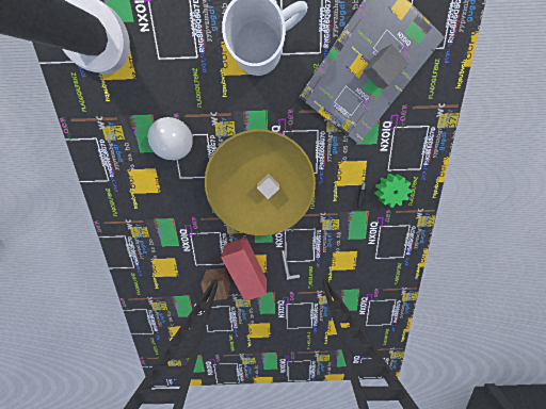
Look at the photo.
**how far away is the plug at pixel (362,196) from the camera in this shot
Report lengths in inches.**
17.1

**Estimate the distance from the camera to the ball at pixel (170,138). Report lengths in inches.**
13.6

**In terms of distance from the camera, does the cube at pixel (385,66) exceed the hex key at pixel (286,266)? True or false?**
False

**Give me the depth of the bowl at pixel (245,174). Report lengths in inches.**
16.7

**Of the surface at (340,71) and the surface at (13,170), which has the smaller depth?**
surface at (340,71)

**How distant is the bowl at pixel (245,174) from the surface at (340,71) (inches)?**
8.4

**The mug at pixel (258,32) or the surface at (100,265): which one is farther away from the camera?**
surface at (100,265)

